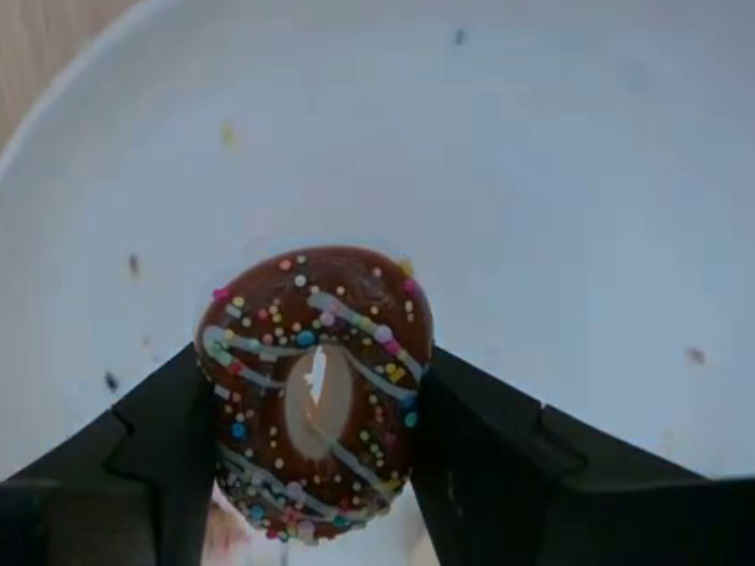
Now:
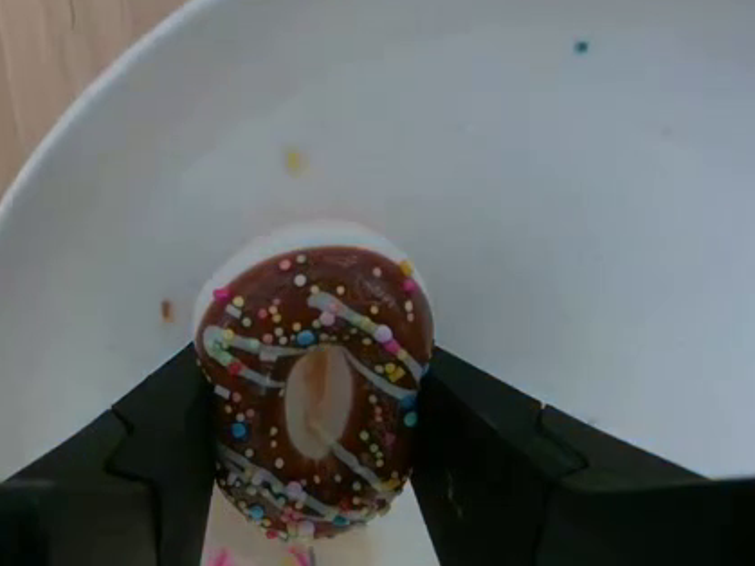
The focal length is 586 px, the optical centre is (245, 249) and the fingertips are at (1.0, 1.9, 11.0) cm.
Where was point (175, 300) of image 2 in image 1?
[141, 254]
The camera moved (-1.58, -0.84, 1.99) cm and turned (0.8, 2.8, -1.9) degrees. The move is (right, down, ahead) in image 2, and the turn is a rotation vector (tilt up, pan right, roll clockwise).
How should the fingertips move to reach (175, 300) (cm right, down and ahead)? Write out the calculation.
In image 1: (141, 254)
Lens distortion: small
With the camera's turn undone = (141, 254) rotated by (-0.8, -2.8, 1.9) degrees = (111, 258)
Parallax in x = 111 − 175 = -64 px
Pixels from centre = 111 − 245 = -134 px
Depth = (focal length × move right − pixels from centre × move ahead) / parallax = (586 × (-1.58) − (-134) × 1.99) / (-64) = (-925.88 − (-266.66)) / (-64) = -659.22 / (-64) = 10.3 cm
Right of the camera = (x − centre x) × depth / focal length = (175 − 245) × 10.3 / 586 = -1.2 cm
Down from the camera = (y − centre y) × depth / focal length = (300 − 249) × 10.3 / 586 = 0.9 cm
Offset = (right, down, depth) − fingertips = (-1.2, 0.9, 10.3) − (1.0, 1.9, 11.0) = (-2.2, -1.0, -0.7) cm
Between the fingers? maybe
